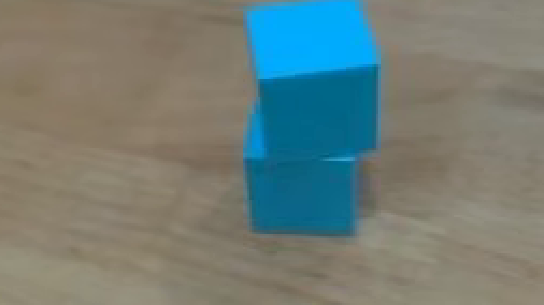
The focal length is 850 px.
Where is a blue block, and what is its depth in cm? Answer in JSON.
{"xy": [317, 59], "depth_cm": 20.3}
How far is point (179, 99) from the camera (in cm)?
29.3
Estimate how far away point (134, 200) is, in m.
0.258
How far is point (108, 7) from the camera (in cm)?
34.3
